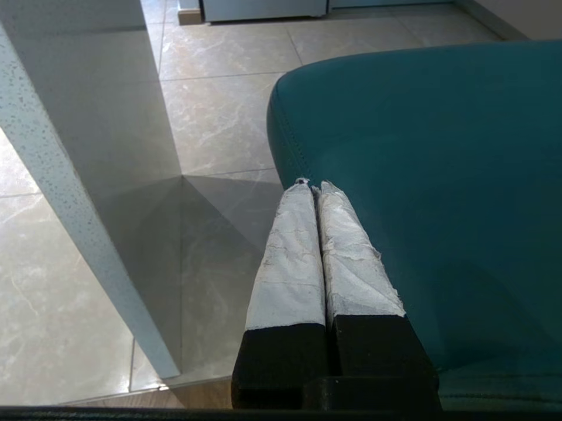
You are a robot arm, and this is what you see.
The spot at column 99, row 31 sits 49 centimeters from the camera.
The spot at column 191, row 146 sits 131 centimeters from the camera.
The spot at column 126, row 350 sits 82 centimeters from the camera.
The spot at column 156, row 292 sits 66 centimeters from the camera.
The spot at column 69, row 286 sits 92 centimeters from the camera.
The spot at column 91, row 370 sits 79 centimeters from the camera.
